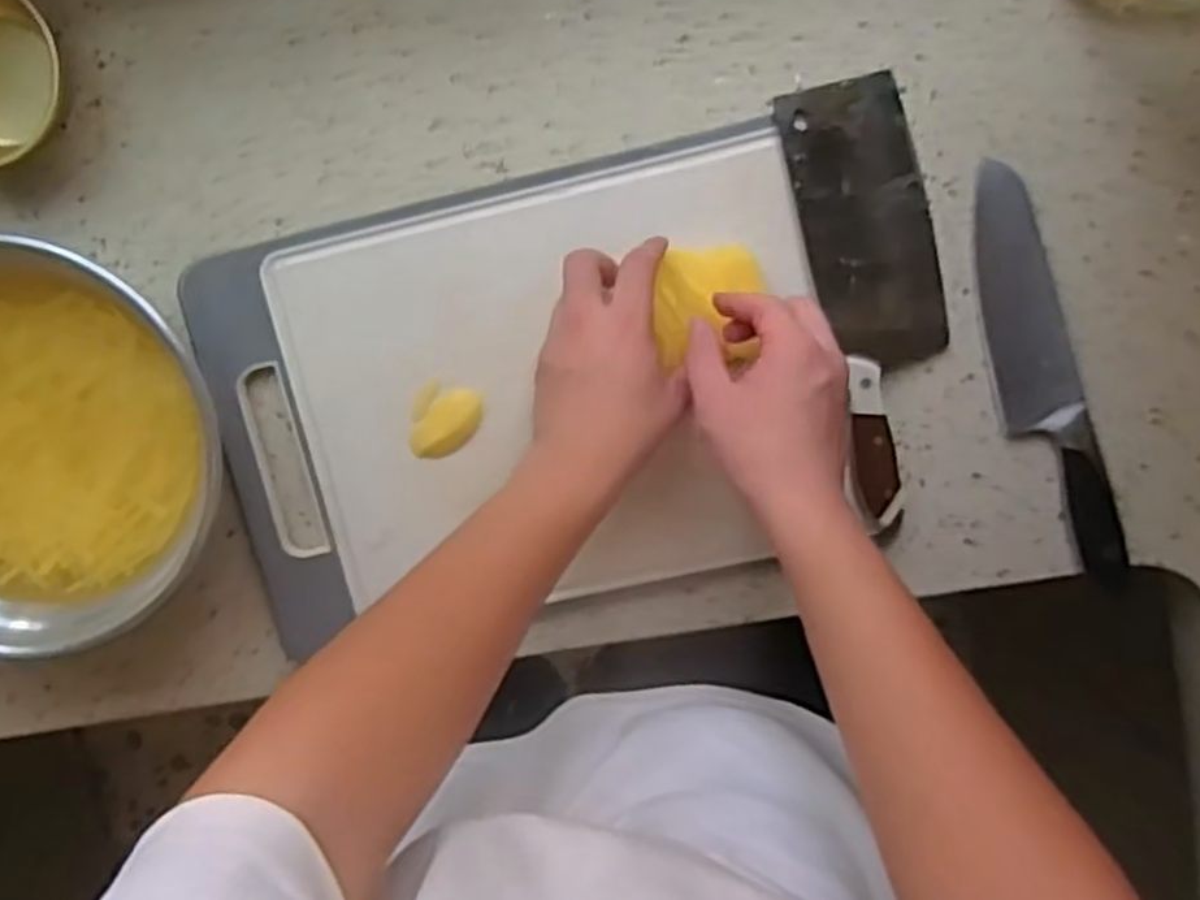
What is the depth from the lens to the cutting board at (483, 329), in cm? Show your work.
Opposite edges: (219, 433), (811, 285)
Real span across the view ≈ 40.1 cm
Span in pixels = sqrt((811 - 219)^2 + (433 - 285)^2) = 610 px
Focal length ≈ 960 px
Depth = focal length * real span / span in pixels = 960 * 40.1 / 610 = 63.1 cm
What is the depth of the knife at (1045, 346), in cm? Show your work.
Opposite edges: (985, 159), (1099, 580)
Real span across the view ≈ 28.1 cm
Span in pixels = sqrt((1099 - 985)^2 + (580 - 159)^2) = 436 px
Depth = focal length * real span / span in pixels = 960 * 28.1 / 436 = 61.9 cm
